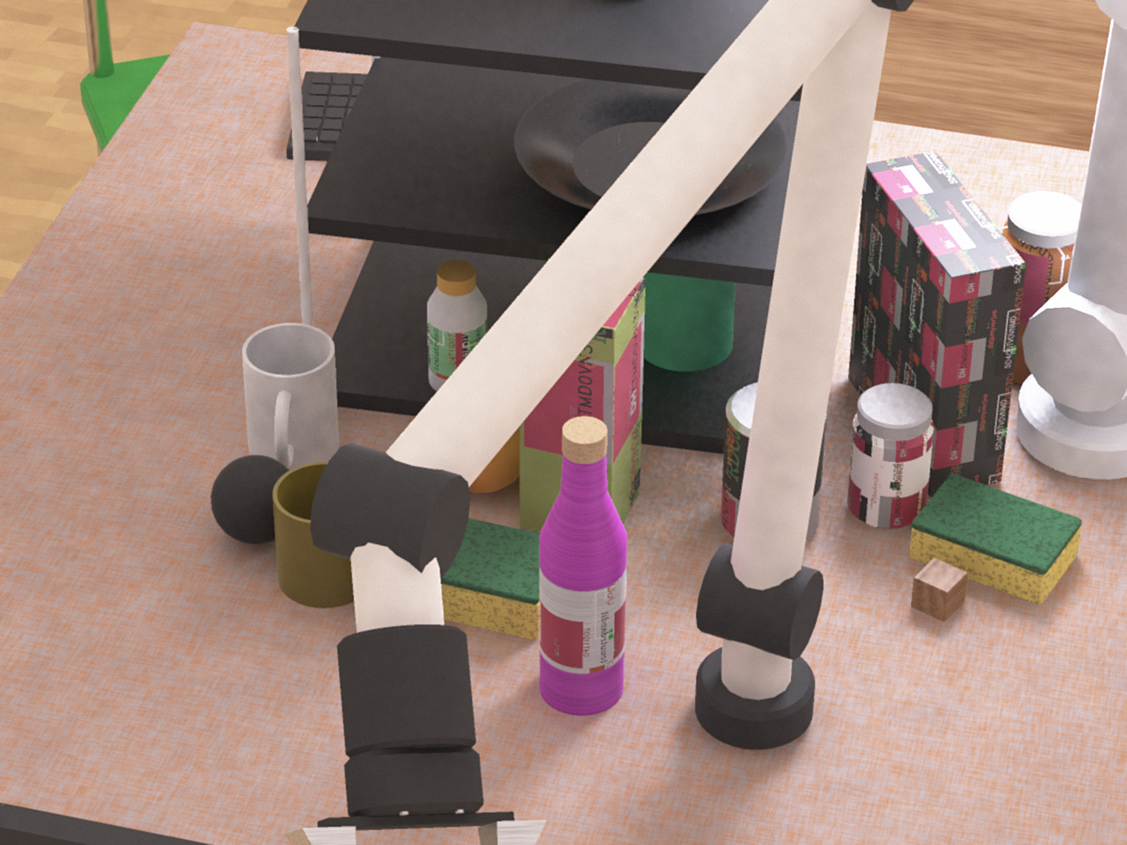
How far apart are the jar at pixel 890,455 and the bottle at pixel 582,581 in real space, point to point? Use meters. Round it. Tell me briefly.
They're about 0.3 m apart.
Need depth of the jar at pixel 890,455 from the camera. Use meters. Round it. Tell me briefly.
Depth: 2.4 m.
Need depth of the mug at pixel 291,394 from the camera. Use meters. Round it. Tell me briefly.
It's about 2.5 m away.
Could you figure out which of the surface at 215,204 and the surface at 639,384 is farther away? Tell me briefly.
Looks like the surface at 215,204.
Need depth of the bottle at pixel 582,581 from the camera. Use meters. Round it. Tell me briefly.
2.2 m from the camera.
